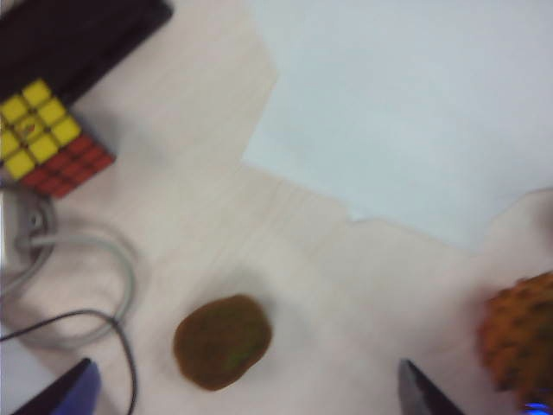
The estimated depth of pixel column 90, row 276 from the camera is 31.3 centimetres.
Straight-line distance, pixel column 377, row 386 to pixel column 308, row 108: 23.5 centimetres.
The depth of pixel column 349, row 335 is 30.7 centimetres.
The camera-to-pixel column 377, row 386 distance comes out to 30.0 centimetres.
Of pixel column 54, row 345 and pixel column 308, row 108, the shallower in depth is pixel column 54, row 345.
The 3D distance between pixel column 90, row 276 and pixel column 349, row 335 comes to 21.0 centimetres.
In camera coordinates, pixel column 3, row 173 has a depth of 31.6 centimetres.
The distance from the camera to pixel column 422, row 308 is 31.3 centimetres.
